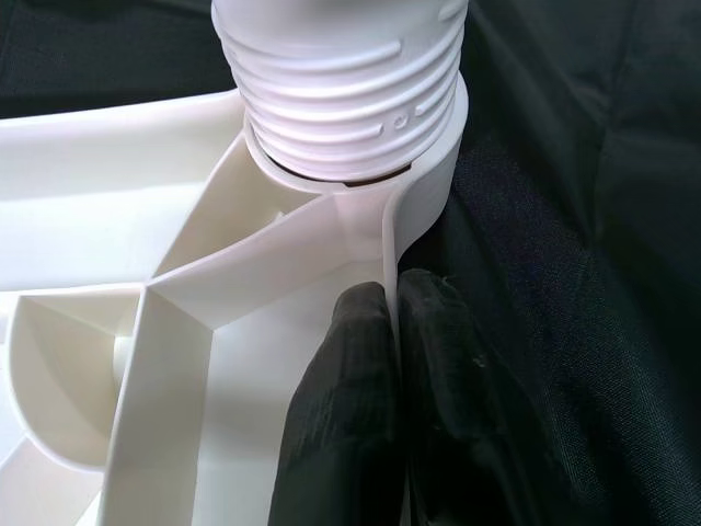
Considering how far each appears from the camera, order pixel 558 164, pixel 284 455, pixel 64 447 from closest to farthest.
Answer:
pixel 284 455, pixel 64 447, pixel 558 164

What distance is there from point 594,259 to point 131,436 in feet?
0.425

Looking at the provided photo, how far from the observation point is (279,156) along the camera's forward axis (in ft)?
0.353

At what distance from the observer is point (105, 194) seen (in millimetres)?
175

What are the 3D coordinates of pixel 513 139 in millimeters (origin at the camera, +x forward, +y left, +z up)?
(146, -53, 41)

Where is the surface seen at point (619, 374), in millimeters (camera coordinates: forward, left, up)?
(112, -68, -28)

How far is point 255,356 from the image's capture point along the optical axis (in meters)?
0.136

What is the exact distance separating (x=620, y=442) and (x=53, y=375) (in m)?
0.149

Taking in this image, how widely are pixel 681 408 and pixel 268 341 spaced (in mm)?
110

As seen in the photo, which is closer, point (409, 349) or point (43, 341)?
point (409, 349)

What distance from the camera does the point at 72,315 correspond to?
0.439ft

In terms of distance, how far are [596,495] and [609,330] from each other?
0.040m

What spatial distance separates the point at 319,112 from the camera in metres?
0.086

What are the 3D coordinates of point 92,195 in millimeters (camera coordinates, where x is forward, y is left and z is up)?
(175, 103, 27)

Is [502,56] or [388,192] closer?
[388,192]

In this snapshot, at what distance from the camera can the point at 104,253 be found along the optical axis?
0.533ft

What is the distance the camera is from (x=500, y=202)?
5.40 inches

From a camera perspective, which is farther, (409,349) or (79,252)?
(79,252)

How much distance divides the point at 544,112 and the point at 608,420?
0.098 meters

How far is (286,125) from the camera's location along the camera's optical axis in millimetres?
95

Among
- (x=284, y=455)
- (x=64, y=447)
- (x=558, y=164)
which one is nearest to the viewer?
(x=284, y=455)

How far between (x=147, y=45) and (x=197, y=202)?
0.093 metres

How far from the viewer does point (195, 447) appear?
0.415ft
